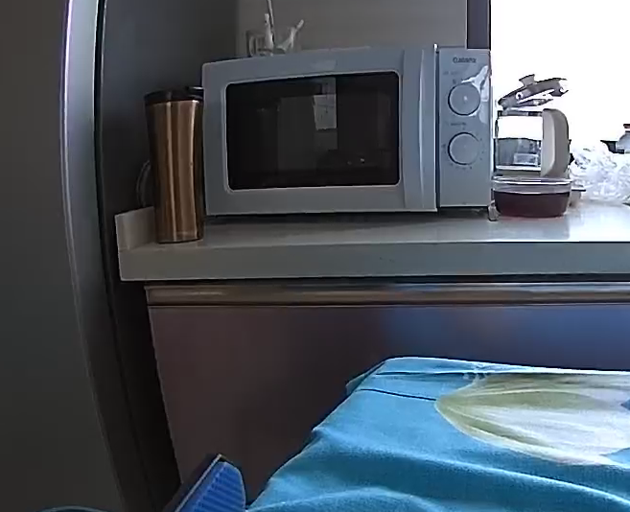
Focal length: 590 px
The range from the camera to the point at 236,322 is 74cm.
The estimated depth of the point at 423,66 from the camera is 79cm.
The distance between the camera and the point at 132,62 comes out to 80cm.
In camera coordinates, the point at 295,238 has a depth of 76cm.
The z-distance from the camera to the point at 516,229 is 75cm.
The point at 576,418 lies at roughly 38cm from the camera.
